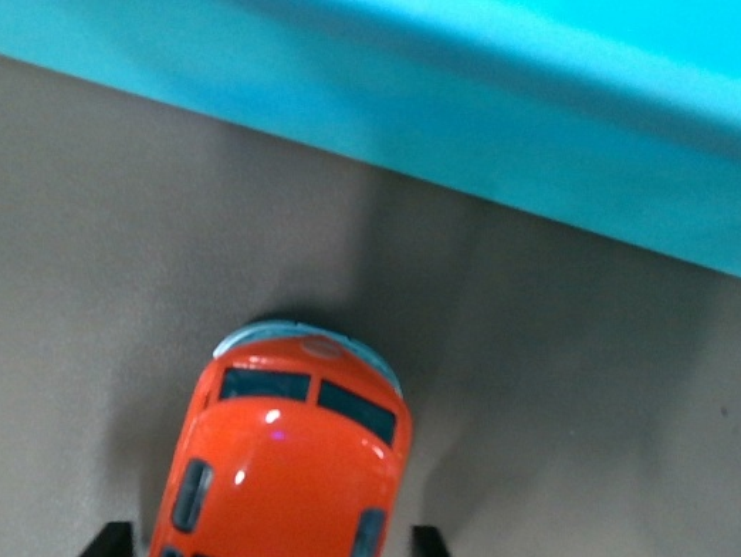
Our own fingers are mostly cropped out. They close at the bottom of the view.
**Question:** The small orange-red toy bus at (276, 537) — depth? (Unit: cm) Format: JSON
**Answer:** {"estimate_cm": 10.4}

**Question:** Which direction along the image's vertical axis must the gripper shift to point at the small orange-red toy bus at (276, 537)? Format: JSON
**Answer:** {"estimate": "up"}

